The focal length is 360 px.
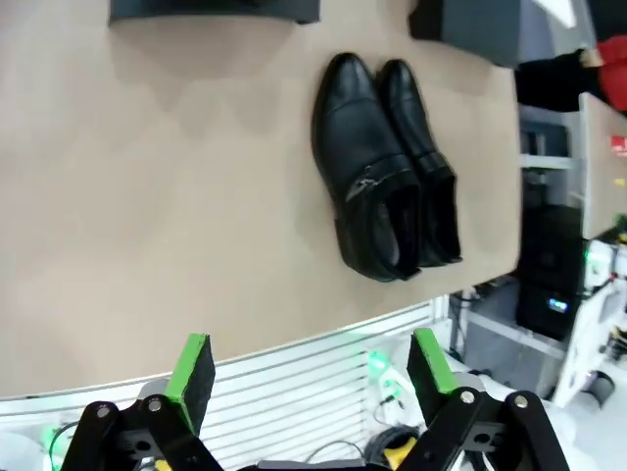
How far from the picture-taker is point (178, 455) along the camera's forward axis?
0.075 meters

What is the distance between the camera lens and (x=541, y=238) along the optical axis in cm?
147.2

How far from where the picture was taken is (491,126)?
568 mm

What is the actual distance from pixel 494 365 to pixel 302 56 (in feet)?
8.706

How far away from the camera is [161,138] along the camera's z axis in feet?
1.086

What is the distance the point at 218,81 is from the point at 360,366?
57.3 cm

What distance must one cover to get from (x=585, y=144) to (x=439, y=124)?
1.155 m

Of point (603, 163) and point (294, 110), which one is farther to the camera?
point (603, 163)

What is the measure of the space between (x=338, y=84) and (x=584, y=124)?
4.474ft

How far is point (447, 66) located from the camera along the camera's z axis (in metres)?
0.499

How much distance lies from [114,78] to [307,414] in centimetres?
64.4

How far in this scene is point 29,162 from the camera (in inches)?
10.56

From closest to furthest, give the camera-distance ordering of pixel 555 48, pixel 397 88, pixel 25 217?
pixel 25 217
pixel 397 88
pixel 555 48

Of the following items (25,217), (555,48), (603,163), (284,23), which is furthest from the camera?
(555,48)

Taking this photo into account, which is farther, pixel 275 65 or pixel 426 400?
pixel 275 65

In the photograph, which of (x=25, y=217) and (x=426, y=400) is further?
(x=25, y=217)

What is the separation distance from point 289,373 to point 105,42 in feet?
1.893

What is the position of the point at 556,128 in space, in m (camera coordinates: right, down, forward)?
(1.565, -0.725, 1.824)

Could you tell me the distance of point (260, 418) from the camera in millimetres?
598

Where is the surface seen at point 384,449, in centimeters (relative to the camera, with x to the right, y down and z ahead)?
(17.0, 49.6, 73.5)

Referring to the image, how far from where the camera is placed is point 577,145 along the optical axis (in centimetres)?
214.7

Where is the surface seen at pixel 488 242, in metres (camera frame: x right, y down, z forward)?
(0.325, 0.003, 0.606)

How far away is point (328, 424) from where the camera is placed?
67.6 cm
